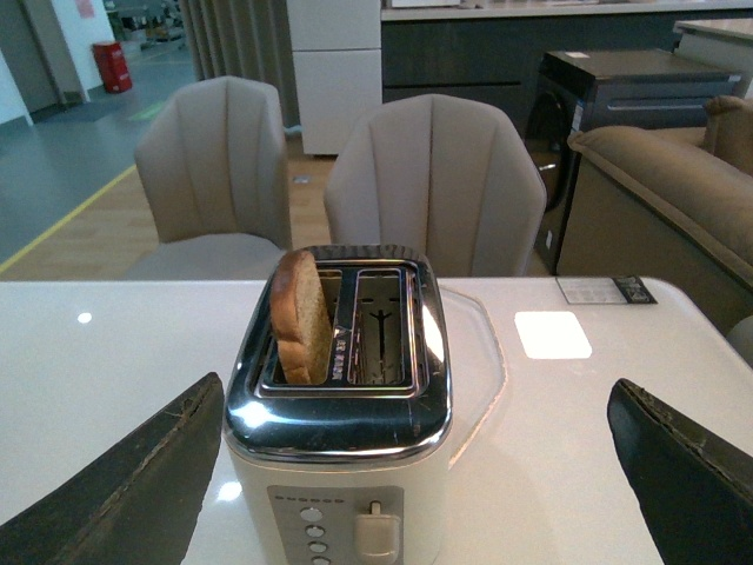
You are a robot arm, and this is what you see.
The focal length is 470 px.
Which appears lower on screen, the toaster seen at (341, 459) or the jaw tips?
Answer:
the toaster seen at (341, 459)
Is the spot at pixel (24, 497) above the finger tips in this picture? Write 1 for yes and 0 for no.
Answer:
0
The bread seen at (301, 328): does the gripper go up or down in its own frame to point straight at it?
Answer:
down
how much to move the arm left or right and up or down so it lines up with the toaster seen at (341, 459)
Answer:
2.8 cm left / 14.9 cm down
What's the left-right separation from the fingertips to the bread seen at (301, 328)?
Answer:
6.1 cm left
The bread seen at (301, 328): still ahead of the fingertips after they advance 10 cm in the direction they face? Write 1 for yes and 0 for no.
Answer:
1
